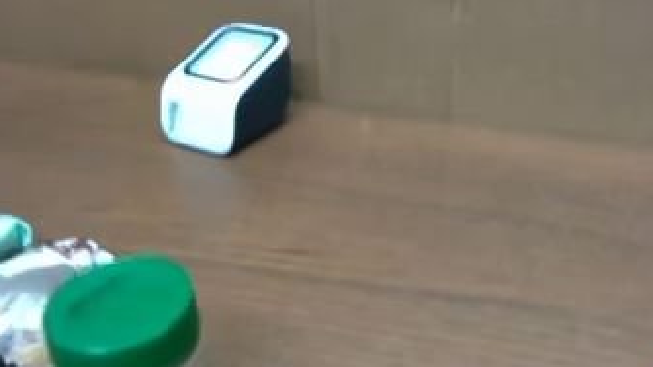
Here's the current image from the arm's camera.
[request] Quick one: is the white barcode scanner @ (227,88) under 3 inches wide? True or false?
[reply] false
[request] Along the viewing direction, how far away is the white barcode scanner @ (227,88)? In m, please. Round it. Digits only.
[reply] 0.57
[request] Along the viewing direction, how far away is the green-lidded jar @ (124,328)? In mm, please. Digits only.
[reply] 266
